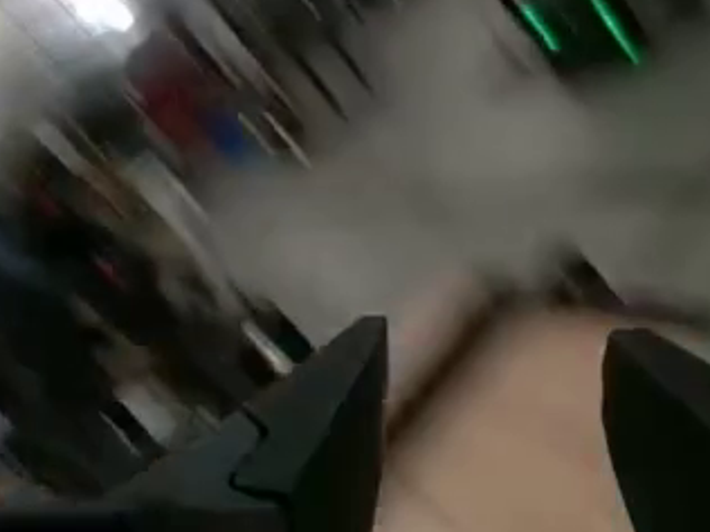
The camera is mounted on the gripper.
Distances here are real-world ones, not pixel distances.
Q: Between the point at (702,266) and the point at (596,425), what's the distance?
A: I'd say 1.59 meters.
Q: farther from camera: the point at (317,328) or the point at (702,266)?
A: The point at (317,328) lies farther out.
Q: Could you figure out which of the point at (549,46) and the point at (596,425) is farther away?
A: The point at (549,46) sits farther back.
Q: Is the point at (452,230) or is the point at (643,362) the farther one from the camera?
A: The more distant is the point at (452,230).
